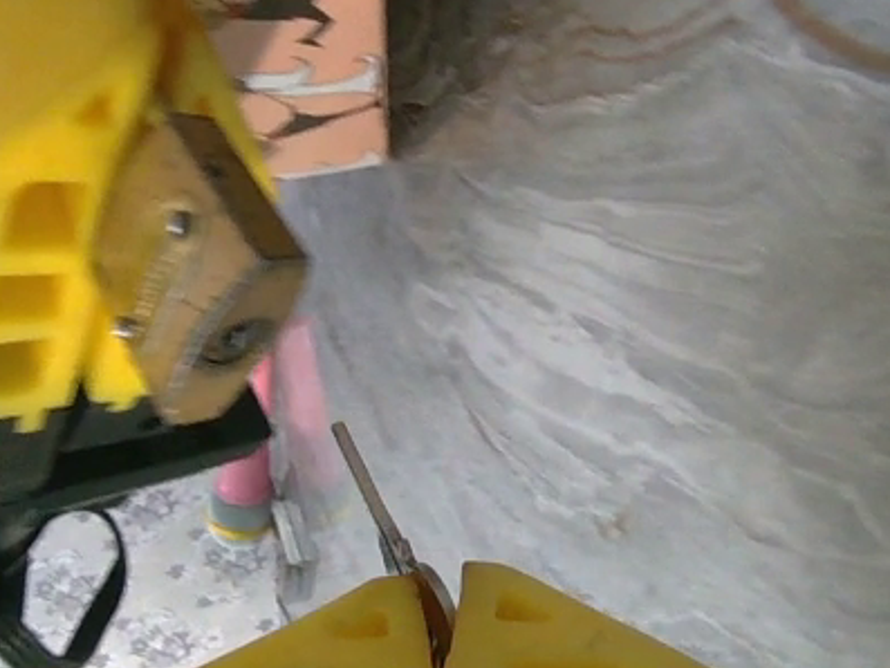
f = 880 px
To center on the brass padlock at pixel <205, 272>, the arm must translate left.
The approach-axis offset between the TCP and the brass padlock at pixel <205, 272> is 21 mm.
